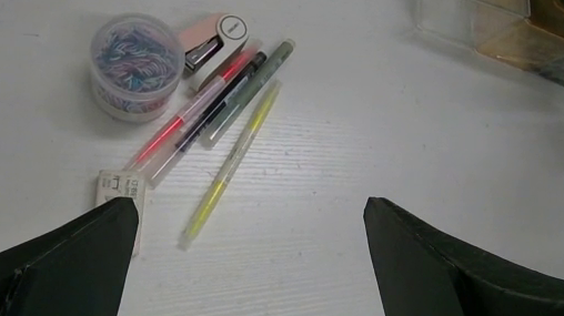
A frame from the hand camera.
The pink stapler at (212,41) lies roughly 21.2 cm from the fingertips.
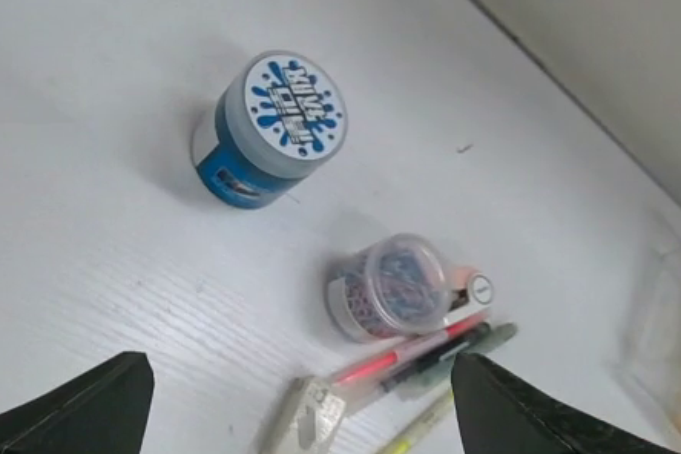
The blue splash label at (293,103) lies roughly 19.6 cm from the fingertips.
